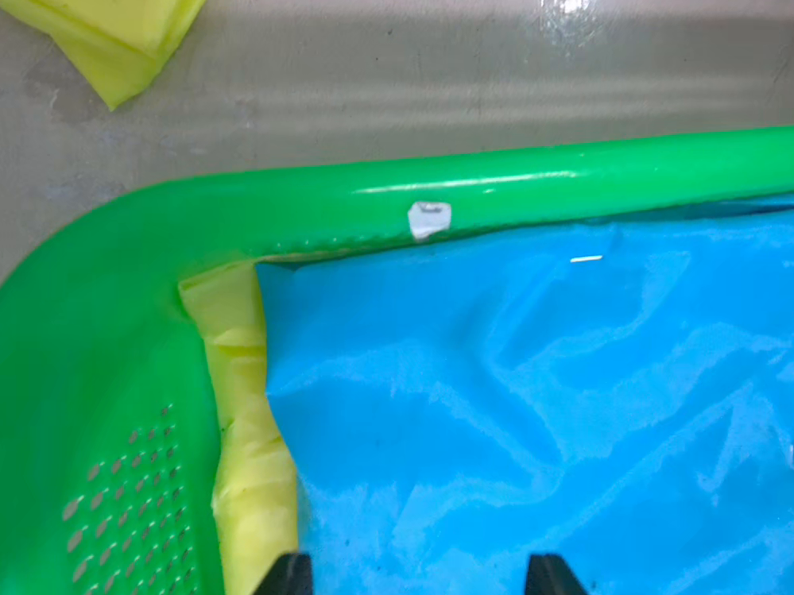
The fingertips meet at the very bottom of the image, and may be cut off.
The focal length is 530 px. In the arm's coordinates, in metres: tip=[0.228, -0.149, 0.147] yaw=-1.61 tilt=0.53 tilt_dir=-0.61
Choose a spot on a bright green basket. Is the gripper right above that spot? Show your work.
Bright green basket: at (79, 442)
Spot straight below the gripper: (359, 445)
Gap right in the picture ≈ -0.072 m
Gap up in the picture ≈ 0.011 m
Picture right, in the arm's axes = (cos(yaw), sin(yaw)) = (cos(-1.61), sin(-1.61)) = (-0.039, -0.999)
Picture up, in the arm's axes = (-sin(yaw), cos(yaw)) = (0.999, -0.039)
Move = gap right * picture right + gap up * picture up = -0.072 * (-0.039, -0.999) + 0.011 * (0.999, -0.039) = (0.014, 0.071) m
Target = tip + move = (0.228, -0.149) + (0.014, 0.071) = (0.242, -0.078) m
Distance to move = sqrt(0.014^2 + 0.071^2) = 0.072 m
Lined up (within 0.02 m)? 0.072 >= 0.02, so no
